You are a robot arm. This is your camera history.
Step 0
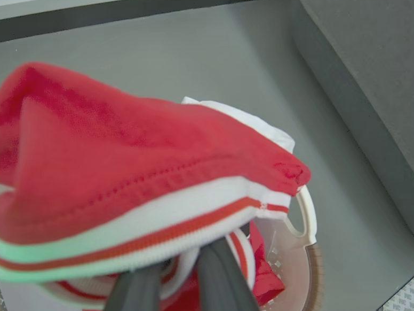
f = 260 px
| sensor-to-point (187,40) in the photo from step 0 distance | 18.6 inches. |
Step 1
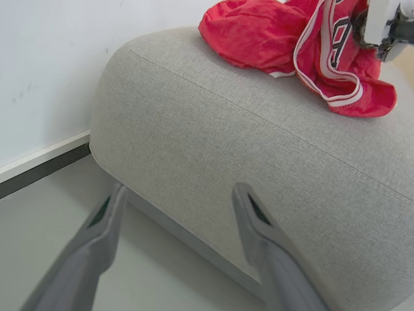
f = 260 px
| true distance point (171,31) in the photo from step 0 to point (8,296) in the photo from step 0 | 17.9 inches. |
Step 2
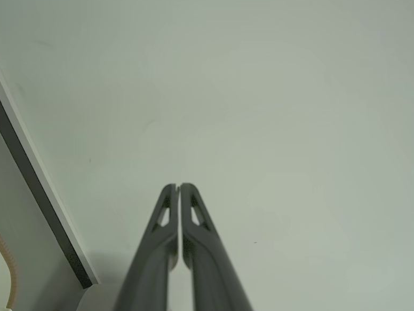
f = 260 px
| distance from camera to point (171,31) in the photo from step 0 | 18.5 inches. |
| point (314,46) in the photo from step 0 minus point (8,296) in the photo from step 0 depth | 8.5 inches. |
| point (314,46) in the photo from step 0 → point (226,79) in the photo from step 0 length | 5.9 inches. |
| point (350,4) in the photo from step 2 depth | 18.8 inches. |
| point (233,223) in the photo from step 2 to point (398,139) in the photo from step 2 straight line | 16.5 inches. |
